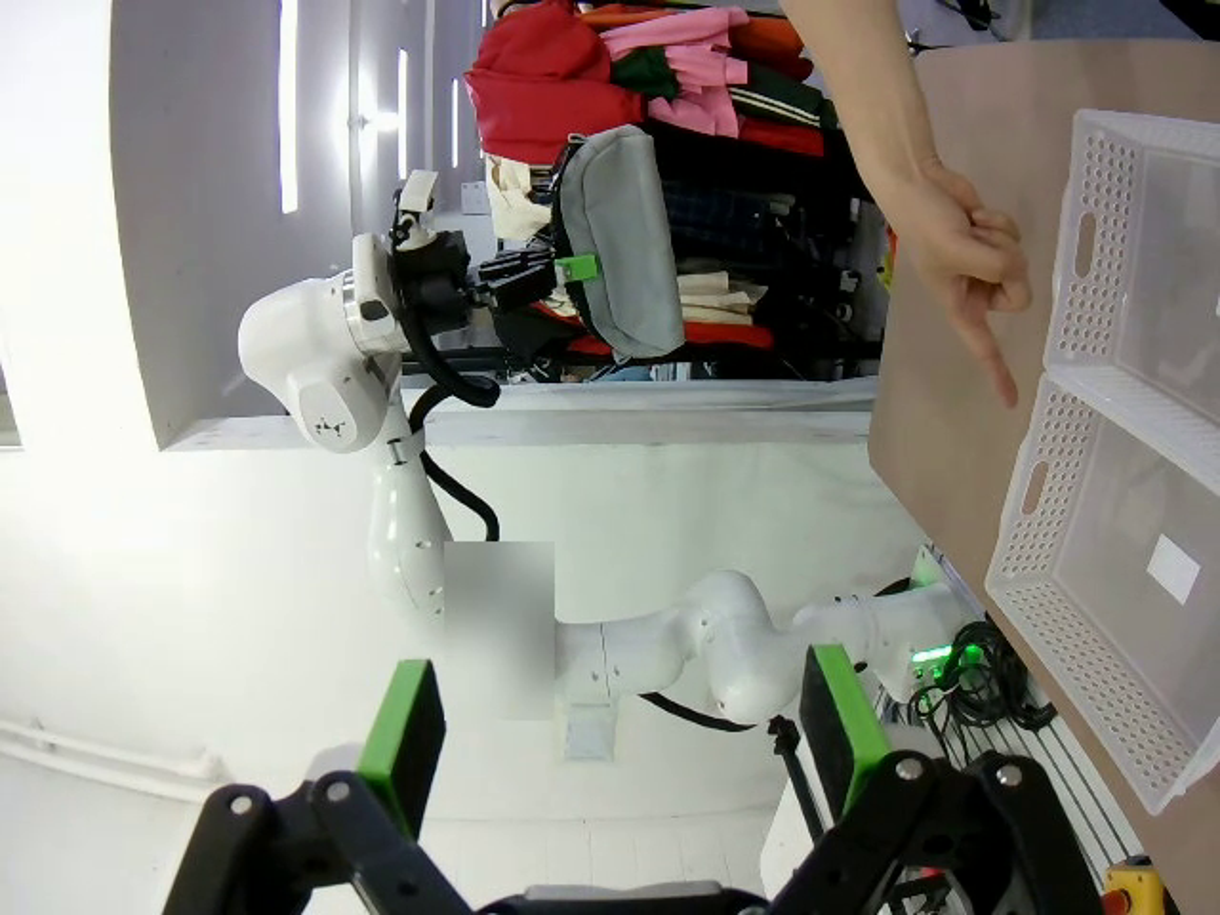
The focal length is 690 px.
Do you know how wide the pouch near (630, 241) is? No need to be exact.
Probably around 9 cm.
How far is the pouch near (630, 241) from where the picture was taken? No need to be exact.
59 cm, roughly.
